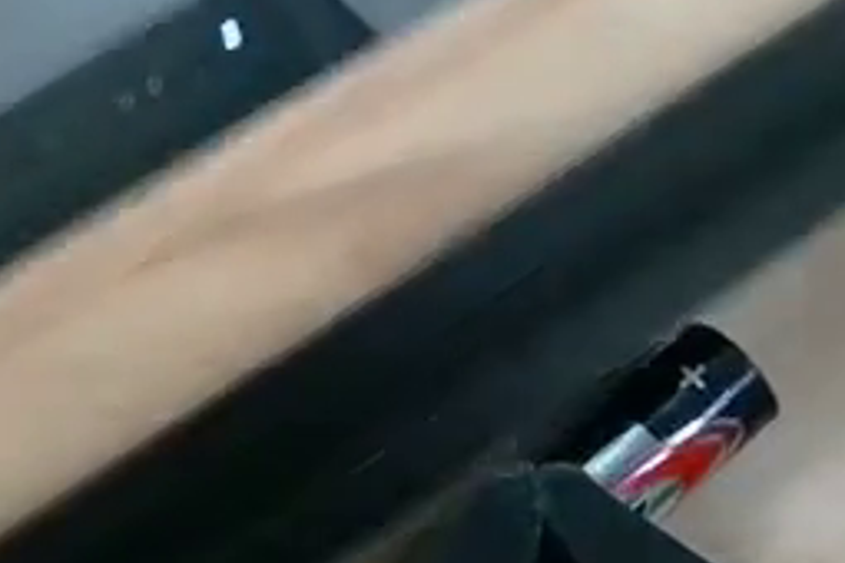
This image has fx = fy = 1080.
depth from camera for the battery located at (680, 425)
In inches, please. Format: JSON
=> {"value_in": 3.9}
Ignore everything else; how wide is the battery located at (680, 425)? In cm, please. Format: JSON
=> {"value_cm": 1.3}
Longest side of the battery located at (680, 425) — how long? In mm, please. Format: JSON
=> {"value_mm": 19}
